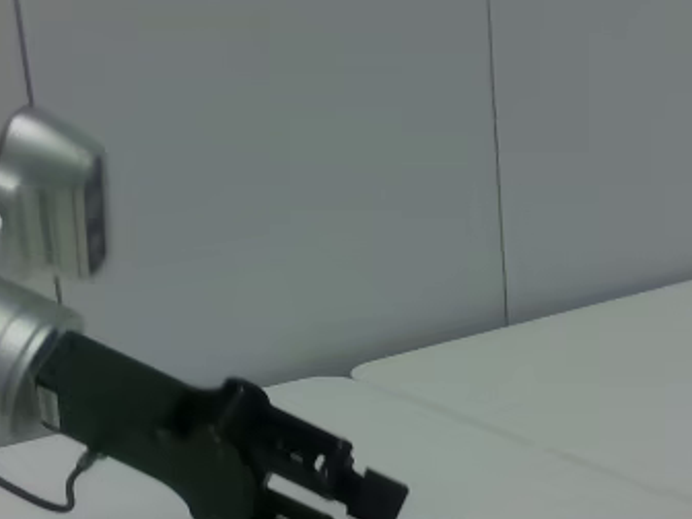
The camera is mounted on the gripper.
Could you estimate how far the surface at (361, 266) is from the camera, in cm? about 100.7 cm
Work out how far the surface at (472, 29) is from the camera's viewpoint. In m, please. about 1.030 m
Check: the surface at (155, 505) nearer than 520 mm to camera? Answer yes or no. no
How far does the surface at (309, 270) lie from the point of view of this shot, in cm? about 98.2 cm
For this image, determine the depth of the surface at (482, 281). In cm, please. about 107.2 cm
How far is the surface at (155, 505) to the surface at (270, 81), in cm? about 36.0 cm
